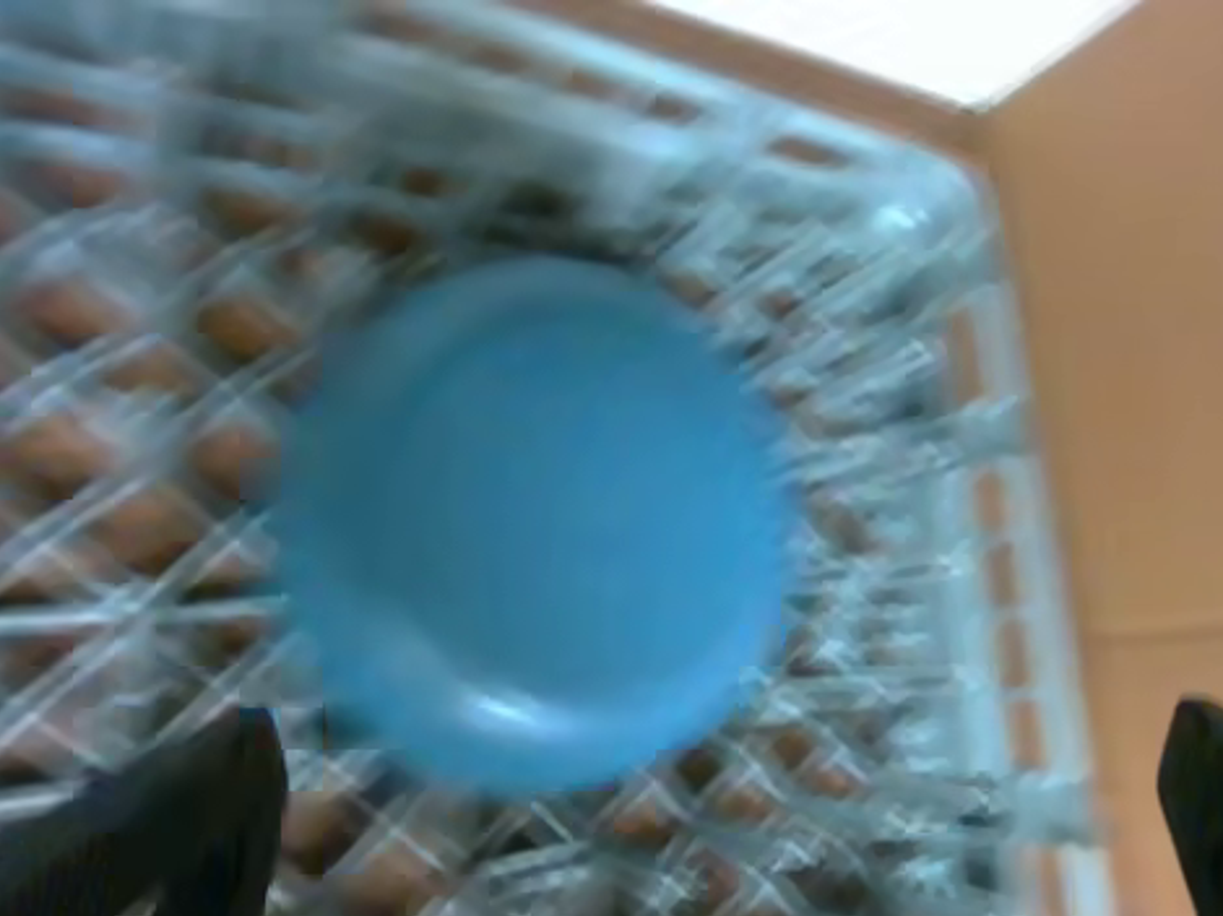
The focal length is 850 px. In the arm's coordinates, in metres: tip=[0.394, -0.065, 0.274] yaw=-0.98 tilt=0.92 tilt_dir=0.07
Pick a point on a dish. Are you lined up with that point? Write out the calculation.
Dish: pixel (534, 524)
Going straight down, the gripper lands at: (330, 759)
Gap right in the image: about 0.037 m
Gap up in the image: about 0.074 m
Image right, in the arm's axes = (cos(yaw), sin(yaw)) = (cos(-0.98), sin(-0.98)) = (0.557, -0.830)
Image up, in the arm's axes = (-sin(yaw), cos(yaw)) = (0.830, 0.557)
Move = gap right * image right + gap up * image up = 0.037 * (0.557, -0.830) + 0.074 * (0.830, 0.557) = (0.082, 0.011) m
Goal = tip + move = (0.394, -0.065) + (0.082, 0.011) = (0.476, -0.054) m
Distance to move = sqrt(0.082^2 + 0.011^2) = 0.083 m
Lined up (within 0.02 m)? 0.083 >= 0.02, so no
